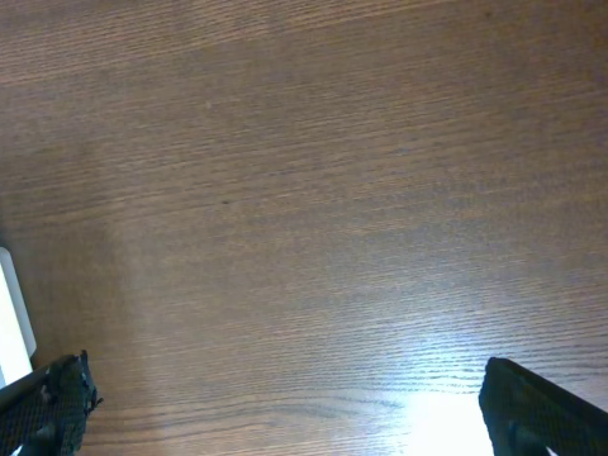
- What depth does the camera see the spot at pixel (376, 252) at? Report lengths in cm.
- About 29.6 cm.
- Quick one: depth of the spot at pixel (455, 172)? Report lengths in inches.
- About 11.4 in from the camera.
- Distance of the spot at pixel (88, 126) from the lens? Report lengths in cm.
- The spot at pixel (88, 126) sits about 28.7 cm away.
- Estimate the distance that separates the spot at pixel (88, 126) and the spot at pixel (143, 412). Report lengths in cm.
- Estimated: 22.0 cm.
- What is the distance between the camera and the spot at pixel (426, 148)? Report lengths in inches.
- 11.4 in, roughly.
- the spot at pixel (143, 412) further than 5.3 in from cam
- Yes.
